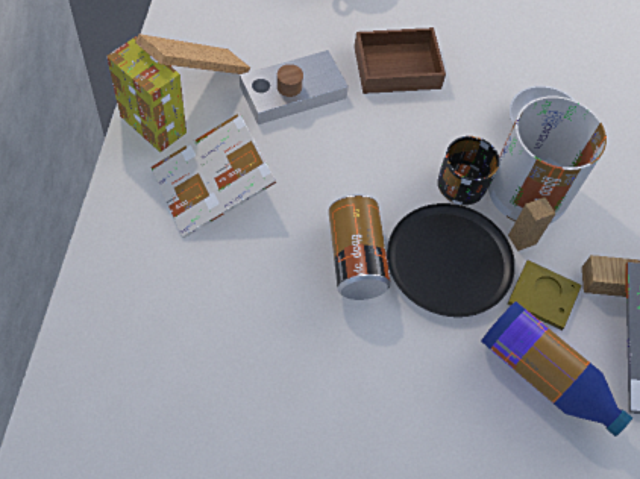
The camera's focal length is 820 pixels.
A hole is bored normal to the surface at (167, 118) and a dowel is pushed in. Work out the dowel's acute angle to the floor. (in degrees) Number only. 0
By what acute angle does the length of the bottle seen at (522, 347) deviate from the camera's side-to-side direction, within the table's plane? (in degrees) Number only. 44
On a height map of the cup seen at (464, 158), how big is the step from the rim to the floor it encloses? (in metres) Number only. 0.06
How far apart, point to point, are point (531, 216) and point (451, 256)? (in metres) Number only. 0.12
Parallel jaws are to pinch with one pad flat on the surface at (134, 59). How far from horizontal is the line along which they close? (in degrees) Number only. 90
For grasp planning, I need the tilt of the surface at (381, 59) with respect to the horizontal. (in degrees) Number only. 0
